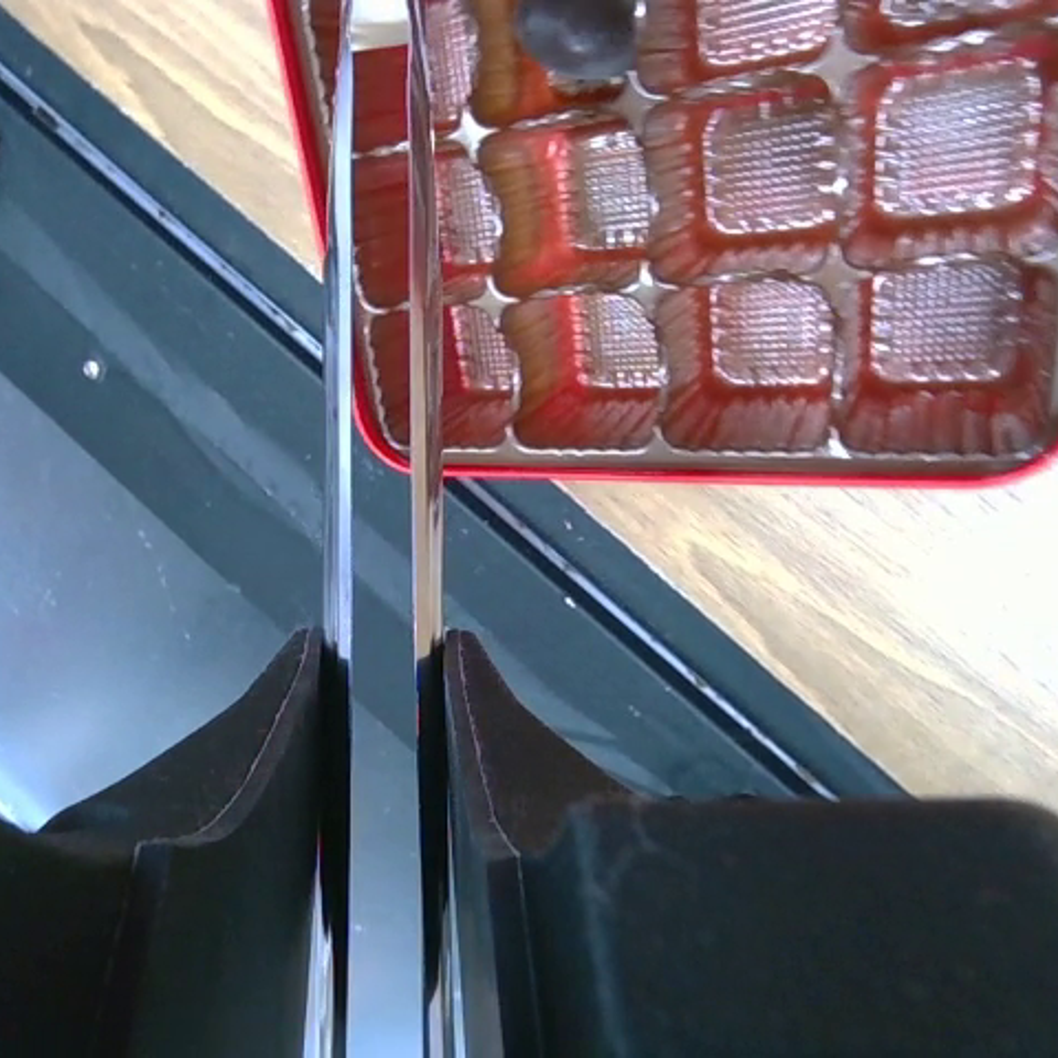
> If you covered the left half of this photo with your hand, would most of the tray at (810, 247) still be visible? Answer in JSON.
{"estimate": "yes"}
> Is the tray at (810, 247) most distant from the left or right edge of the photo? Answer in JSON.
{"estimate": "left"}
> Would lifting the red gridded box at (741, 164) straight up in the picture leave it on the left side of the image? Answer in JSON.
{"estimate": "no"}
